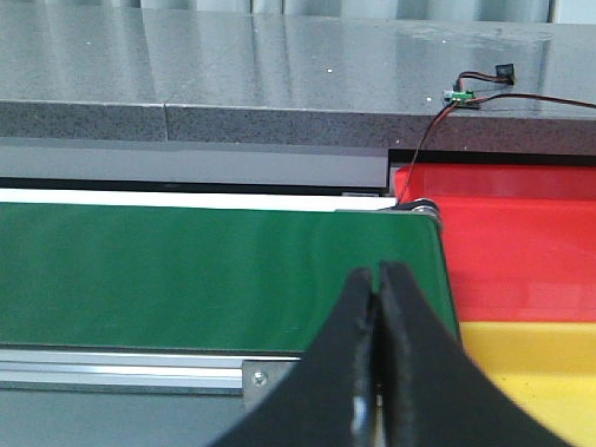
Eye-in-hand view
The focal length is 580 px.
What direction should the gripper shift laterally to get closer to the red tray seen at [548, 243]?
Right

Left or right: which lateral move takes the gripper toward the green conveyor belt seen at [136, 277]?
Left

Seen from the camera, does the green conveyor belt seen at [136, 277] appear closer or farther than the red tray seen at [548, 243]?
Closer

